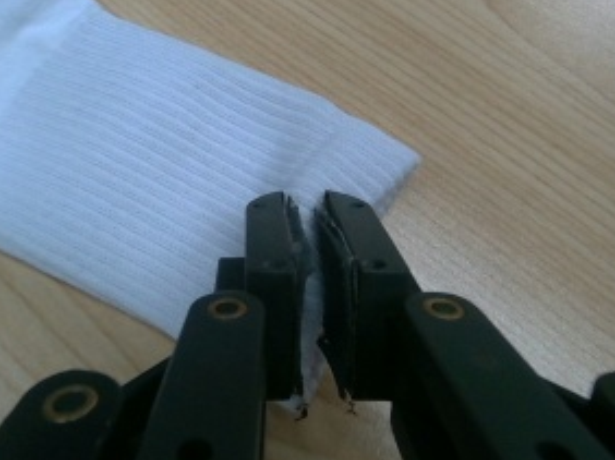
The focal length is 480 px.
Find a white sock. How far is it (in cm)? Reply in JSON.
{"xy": [31, 127], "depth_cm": 13.0}
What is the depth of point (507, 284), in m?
0.12
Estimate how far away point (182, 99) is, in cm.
12.9
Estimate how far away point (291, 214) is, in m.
0.09
